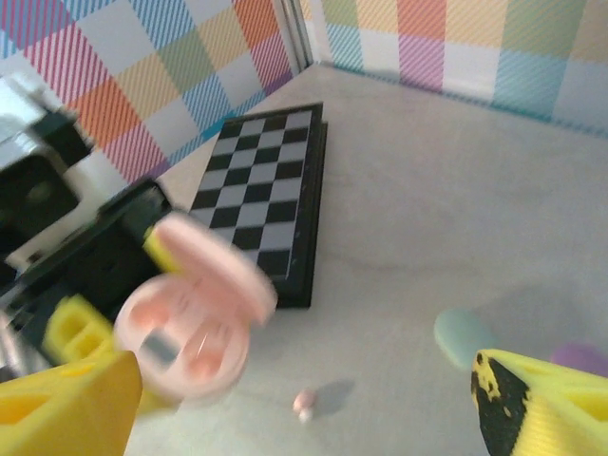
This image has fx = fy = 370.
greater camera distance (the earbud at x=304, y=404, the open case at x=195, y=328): The earbud
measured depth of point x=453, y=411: 32.6 cm
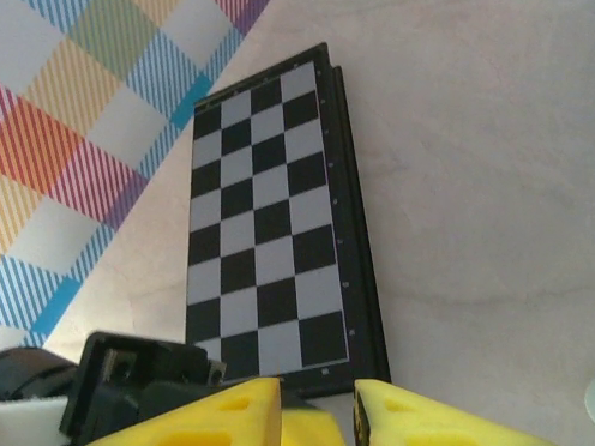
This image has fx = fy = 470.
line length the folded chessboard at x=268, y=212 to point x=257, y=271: 5.9 cm
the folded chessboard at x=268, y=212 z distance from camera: 45.4 cm
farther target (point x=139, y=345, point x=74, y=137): Point x=74, y=137
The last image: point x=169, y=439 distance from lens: 7.0 cm
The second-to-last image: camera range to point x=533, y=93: 52.9 cm
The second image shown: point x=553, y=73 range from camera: 41.4 cm
